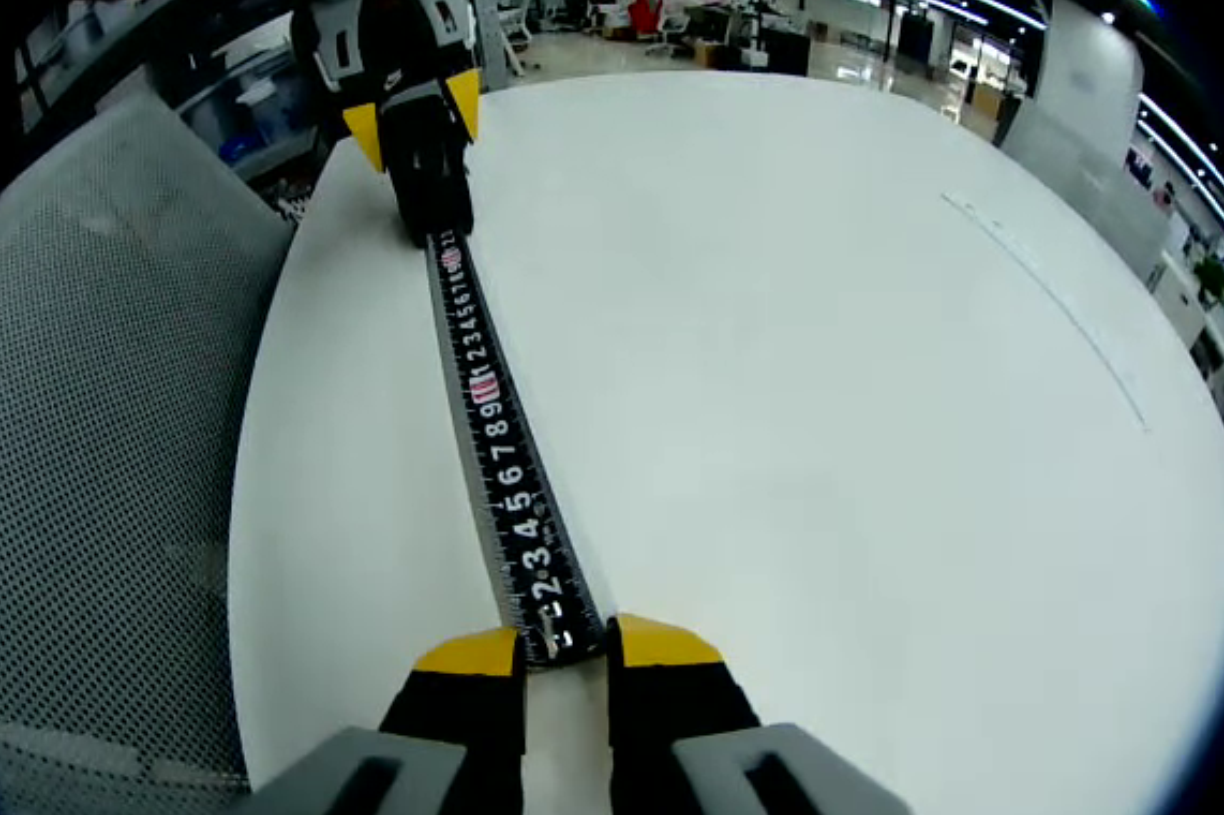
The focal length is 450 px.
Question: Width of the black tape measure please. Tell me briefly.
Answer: The width of the black tape measure is 2.6 centimeters.

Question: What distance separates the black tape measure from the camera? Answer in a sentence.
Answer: As far as I can tell, the black tape measure is 12.7 centimeters from the camera.

